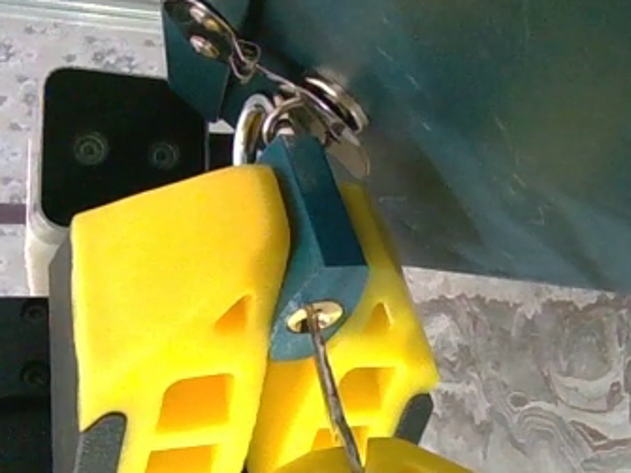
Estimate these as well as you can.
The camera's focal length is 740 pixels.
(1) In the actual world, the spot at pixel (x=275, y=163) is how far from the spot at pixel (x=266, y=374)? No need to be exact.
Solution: 3 cm
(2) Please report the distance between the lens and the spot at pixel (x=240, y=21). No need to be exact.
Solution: 11 cm
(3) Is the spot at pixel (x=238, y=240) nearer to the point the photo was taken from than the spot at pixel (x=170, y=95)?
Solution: yes
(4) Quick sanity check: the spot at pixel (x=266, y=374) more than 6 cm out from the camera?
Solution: yes
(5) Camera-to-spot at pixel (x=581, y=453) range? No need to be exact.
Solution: 23 cm
